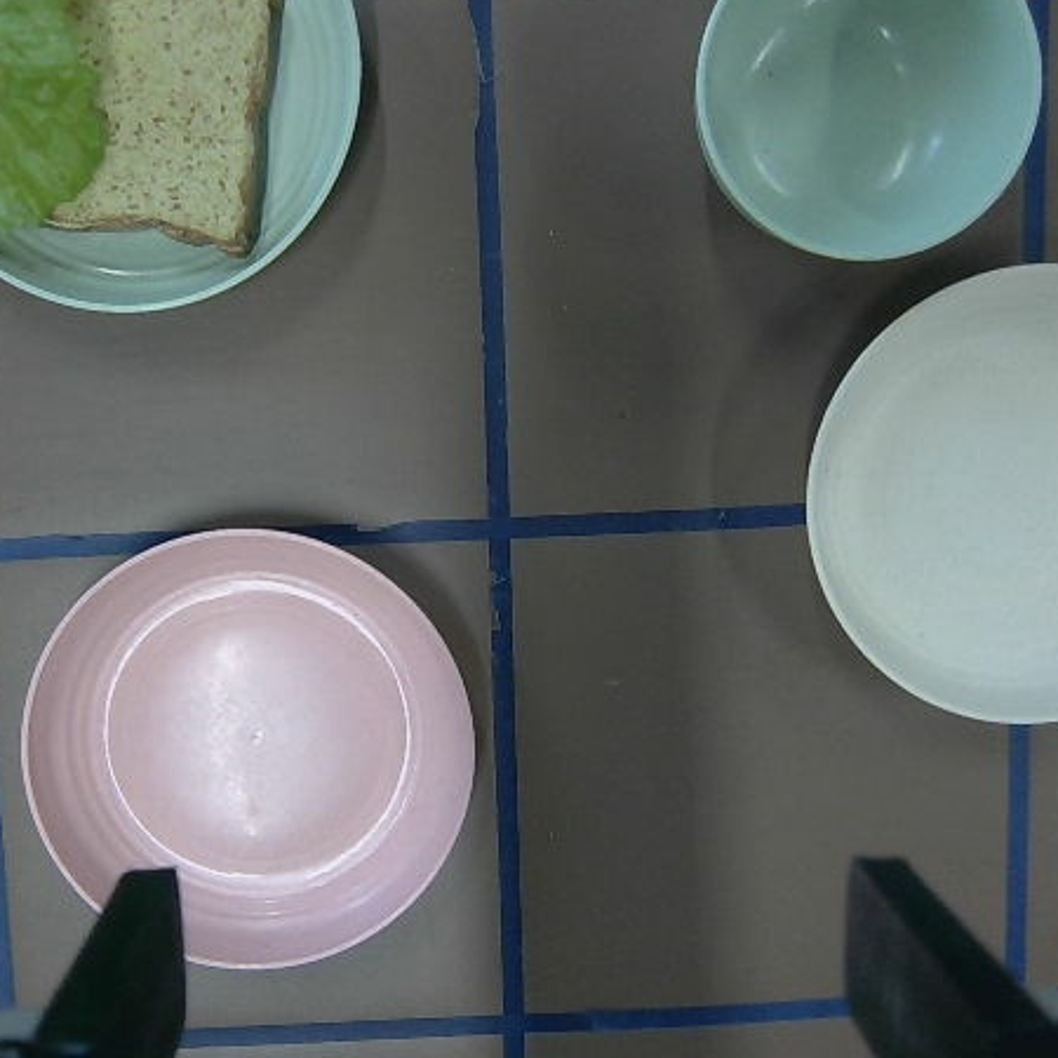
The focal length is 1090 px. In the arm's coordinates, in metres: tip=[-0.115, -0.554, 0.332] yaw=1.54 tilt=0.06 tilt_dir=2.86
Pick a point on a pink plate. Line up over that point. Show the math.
Pink plate: pixel (245, 711)
Spot straight below the gripper: (445, 579)
Offset right in the picture ≈ -0.094 m
Offset up in the picture ≈ -0.060 m
Picture right, in the arm's axes = (cos(yaw), sin(yaw)) = (cos(1.54), sin(1.54)) = (0.031, 1.000)
Picture up, in the arm's axes = (-sin(yaw), cos(yaw)) = (-1.000, 0.031)
Move = offset right × picture right + offset up × picture up = -0.094 × (0.031, 1.000) + (-0.060) × (-1.000, 0.031) = (0.057, -0.096) m
Target = tip + move = (-0.115, -0.554) + (0.057, -0.096) = (-0.058, -0.650) m
Length of the move = √(0.057² + (-0.096)²) = 0.112 m
Lined up already (within 0.02 m)? 0.112 ≥ 0.02, so no
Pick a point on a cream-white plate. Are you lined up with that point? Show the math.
Cream-white plate: pixel (988, 476)
Spot straight below the gripper: (445, 579)
Offset right in the picture ≈ 0.246 m
Offset up in the picture ≈ 0.044 m
Picture right, in the arm's axes = (cos(yaw), sin(yaw)) = (cos(1.54), sin(1.54)) = (0.031, 1.000)
Picture up, in the arm's axes = (-sin(yaw), cos(yaw)) = (-1.000, 0.031)
Move = offset right × picture right + offset up × picture up = 0.246 × (0.031, 1.000) + 0.044 × (-1.000, 0.031) = (-0.036, 0.247) m
Target = tip + move = (-0.115, -0.554) + (-0.036, 0.247) = (-0.151, -0.307) m
Length of the move = √((-0.036)² + 0.247²) = 0.250 m
Lined up (within 0.02 m)? 0.250 ≥ 0.02, so no
